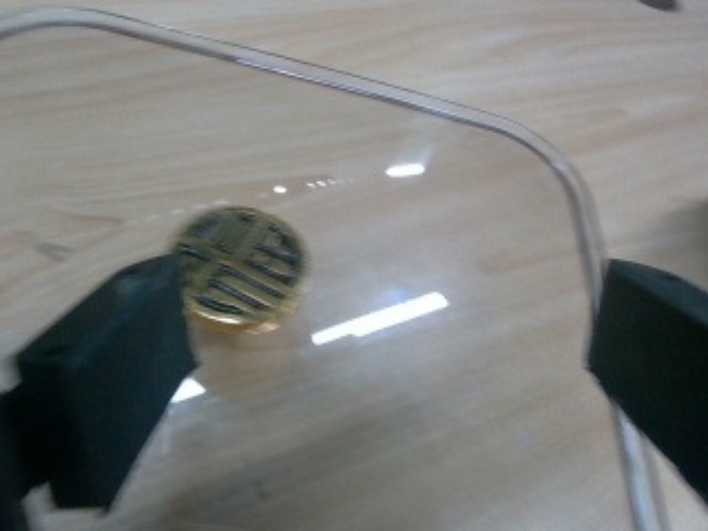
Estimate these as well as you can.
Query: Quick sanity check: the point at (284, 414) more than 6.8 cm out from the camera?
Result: yes
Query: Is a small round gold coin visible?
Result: yes
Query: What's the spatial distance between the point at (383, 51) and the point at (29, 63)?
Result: 15.2 cm
